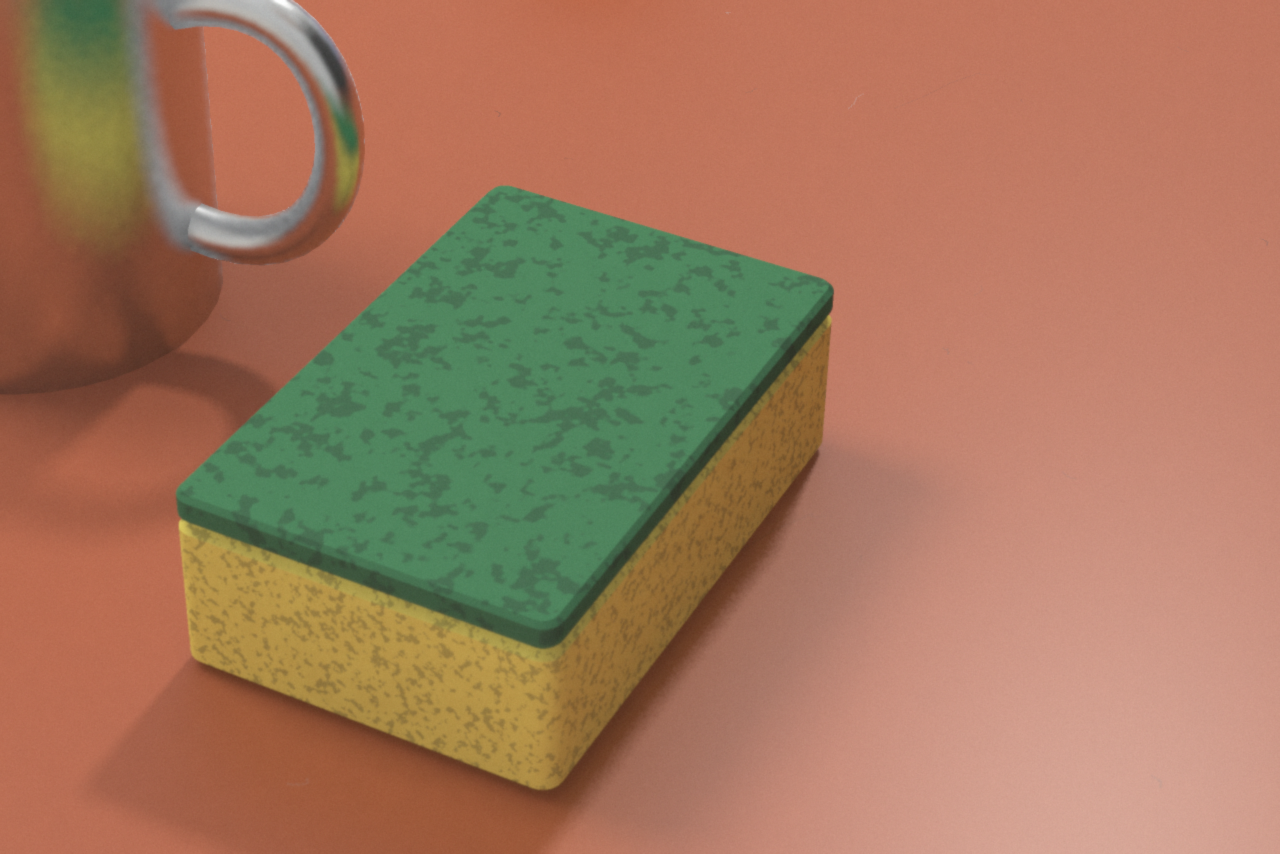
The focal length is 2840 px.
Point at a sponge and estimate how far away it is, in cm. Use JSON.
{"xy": [507, 481], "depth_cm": 48.7}
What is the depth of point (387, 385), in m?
0.508
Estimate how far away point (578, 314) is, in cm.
52.7
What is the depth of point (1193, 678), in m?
0.508
